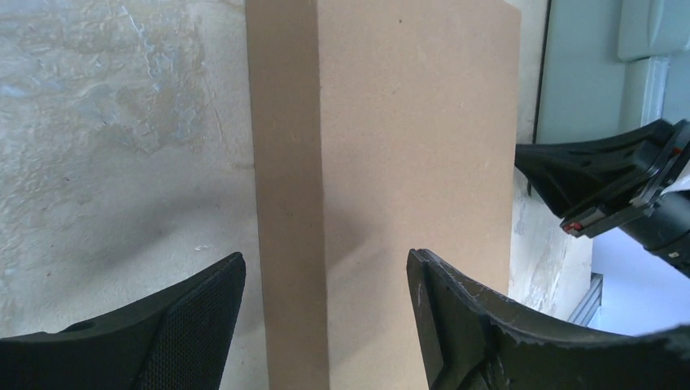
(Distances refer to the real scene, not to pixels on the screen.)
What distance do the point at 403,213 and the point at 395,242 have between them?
0.015 meters

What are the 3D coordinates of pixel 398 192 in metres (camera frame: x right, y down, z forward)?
(0.024, -0.003, 0.175)

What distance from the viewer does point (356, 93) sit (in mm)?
151

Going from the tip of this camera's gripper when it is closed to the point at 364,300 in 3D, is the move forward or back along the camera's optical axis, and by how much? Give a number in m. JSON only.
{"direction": "forward", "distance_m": 0.019}

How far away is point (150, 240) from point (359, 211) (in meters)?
0.095

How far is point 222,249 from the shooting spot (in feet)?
0.591

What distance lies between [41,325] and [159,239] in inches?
2.00

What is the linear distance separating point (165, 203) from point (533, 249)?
470 mm

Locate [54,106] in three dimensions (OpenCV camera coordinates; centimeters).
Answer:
(-11.1, -3.4, 13.0)

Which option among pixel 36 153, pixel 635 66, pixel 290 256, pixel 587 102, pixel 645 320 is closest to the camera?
pixel 36 153

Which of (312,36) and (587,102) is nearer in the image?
(312,36)

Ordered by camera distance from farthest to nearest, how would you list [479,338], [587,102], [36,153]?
[587,102] → [36,153] → [479,338]

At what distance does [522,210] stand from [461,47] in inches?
11.98

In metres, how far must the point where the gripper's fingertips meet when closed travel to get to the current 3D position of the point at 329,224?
0.013

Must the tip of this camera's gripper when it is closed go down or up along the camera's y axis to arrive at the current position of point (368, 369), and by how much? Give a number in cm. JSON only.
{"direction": "down", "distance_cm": 6.1}

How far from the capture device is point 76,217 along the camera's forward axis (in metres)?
0.138

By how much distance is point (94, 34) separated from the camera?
0.136 m

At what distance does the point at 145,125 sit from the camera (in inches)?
5.94

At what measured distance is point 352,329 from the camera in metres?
0.164

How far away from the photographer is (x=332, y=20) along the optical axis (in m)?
0.137

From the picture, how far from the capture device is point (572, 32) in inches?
15.72

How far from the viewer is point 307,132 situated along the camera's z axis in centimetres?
14.8

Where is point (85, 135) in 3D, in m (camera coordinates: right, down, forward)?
(-0.105, -0.025, 0.137)

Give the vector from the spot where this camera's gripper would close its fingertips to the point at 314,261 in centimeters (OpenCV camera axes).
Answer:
(-0.8, 0.4, 0.7)

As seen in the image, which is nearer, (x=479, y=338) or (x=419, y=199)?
(x=479, y=338)

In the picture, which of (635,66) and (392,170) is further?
(635,66)

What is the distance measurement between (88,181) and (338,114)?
0.105 meters
